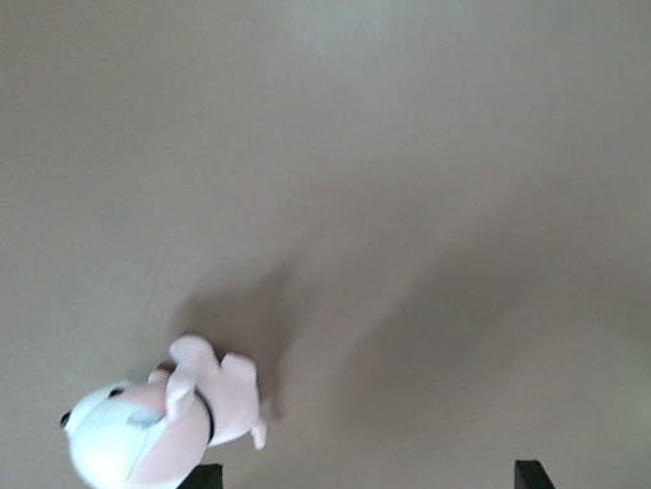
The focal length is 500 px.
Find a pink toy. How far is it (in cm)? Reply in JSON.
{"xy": [138, 437], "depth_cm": 39.3}
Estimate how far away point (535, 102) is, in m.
0.485
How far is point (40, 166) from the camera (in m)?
0.462
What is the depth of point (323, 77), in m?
0.458
